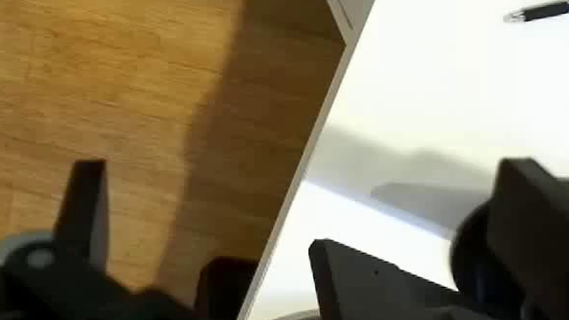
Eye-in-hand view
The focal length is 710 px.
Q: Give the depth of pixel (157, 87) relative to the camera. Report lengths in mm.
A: 1457
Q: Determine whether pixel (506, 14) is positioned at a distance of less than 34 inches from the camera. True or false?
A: True
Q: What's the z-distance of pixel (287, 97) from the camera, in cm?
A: 149.7
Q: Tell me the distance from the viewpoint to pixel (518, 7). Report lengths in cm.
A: 68.2
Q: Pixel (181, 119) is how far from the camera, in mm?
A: 1501
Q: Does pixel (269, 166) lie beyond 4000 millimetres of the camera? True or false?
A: False
